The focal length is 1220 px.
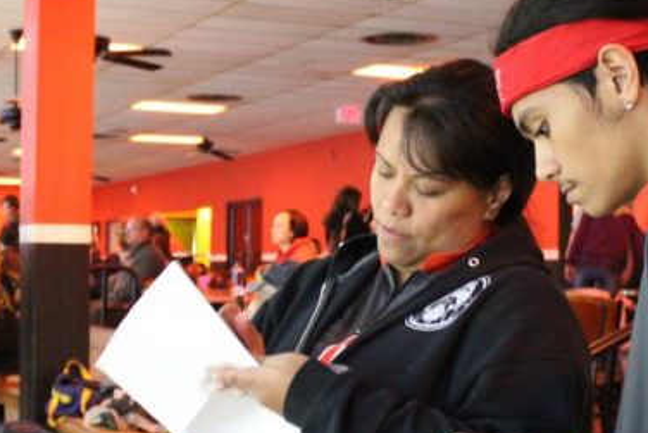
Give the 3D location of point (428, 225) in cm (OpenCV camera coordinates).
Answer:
(13, 1, 148)

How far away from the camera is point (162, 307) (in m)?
1.46

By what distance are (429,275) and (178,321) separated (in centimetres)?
30

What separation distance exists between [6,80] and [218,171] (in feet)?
29.4

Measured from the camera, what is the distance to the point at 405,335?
1386mm

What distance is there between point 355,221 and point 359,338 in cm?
229

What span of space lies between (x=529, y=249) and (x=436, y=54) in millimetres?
10198

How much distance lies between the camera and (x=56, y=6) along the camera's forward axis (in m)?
7.26

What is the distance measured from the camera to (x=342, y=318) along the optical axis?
158 cm

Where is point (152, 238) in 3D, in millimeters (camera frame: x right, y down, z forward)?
(-1726, 234, 12497)

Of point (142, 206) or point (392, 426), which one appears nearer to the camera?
point (392, 426)

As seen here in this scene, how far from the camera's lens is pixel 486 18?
387 inches

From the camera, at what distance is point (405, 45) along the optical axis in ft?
36.7

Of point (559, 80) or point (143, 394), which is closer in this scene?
point (559, 80)

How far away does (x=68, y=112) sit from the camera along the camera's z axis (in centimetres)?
724

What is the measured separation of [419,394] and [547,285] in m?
0.22

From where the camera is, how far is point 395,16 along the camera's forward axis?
995cm

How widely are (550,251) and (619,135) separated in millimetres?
13384

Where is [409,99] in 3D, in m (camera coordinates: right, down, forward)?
(0.11, -0.15, 1.52)

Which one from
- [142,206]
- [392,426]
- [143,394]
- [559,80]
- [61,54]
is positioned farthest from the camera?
[142,206]

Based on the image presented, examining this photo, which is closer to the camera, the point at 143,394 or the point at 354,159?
the point at 143,394

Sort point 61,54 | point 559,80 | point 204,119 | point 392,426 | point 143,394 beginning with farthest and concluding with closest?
point 204,119 → point 61,54 → point 143,394 → point 392,426 → point 559,80

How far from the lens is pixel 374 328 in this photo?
141cm
